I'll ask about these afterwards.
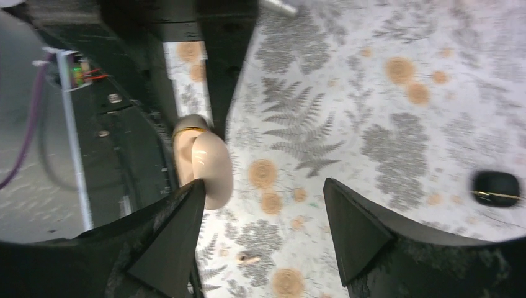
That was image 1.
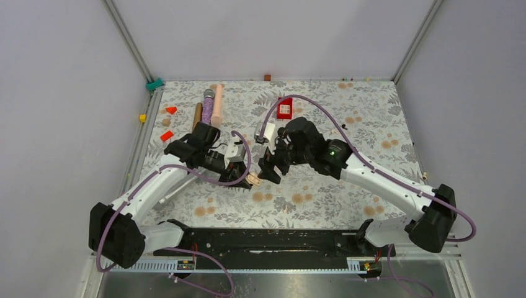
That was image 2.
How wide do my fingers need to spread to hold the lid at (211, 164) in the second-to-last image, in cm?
About 2.2 centimeters.
